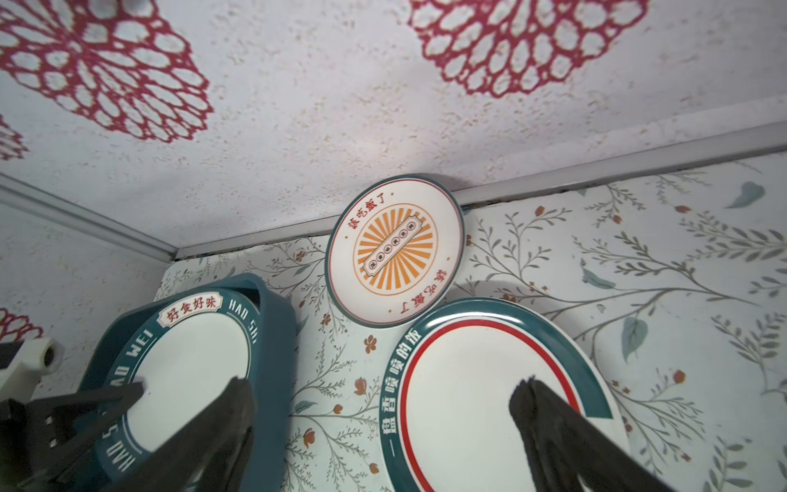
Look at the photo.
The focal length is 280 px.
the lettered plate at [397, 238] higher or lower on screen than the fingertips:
higher
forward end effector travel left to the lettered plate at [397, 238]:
23.8 centimetres
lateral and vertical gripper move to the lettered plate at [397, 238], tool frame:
right: 1.2 centimetres, down: 6.2 centimetres
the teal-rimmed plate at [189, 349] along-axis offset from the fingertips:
17.8 centimetres
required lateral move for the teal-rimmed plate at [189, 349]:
left
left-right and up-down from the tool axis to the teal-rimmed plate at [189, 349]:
left: 23.7 centimetres, down: 16.9 centimetres
